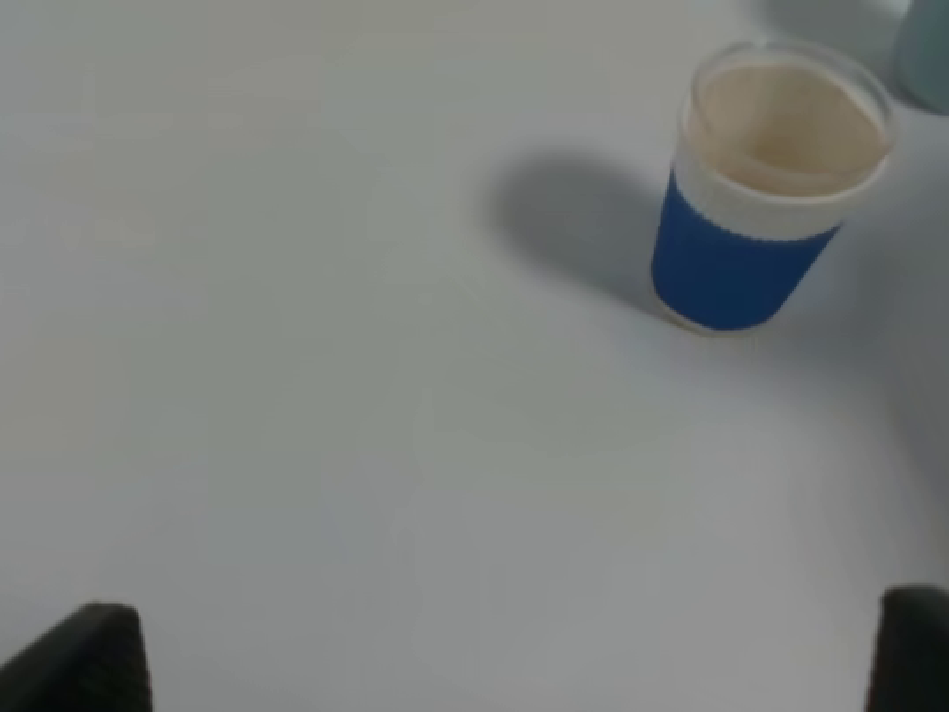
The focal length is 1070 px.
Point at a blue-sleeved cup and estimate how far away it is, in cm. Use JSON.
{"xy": [789, 131], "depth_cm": 38.0}
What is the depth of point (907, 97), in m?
0.51
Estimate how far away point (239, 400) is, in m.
0.40
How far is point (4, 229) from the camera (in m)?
0.44
